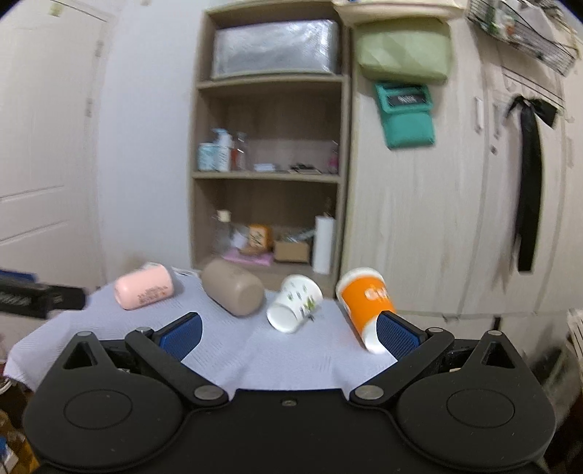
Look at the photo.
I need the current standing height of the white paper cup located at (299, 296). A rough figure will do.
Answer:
roughly 6 cm
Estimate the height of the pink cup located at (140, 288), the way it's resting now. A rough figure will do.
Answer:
roughly 5 cm
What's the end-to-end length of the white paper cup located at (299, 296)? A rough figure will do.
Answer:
roughly 10 cm
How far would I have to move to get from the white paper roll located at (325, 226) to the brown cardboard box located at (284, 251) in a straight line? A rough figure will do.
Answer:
roughly 18 cm
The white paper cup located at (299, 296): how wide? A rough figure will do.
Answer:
roughly 6 cm
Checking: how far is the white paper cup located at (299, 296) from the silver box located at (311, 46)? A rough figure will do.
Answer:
roughly 69 cm
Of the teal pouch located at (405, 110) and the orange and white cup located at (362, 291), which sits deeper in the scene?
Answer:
the teal pouch
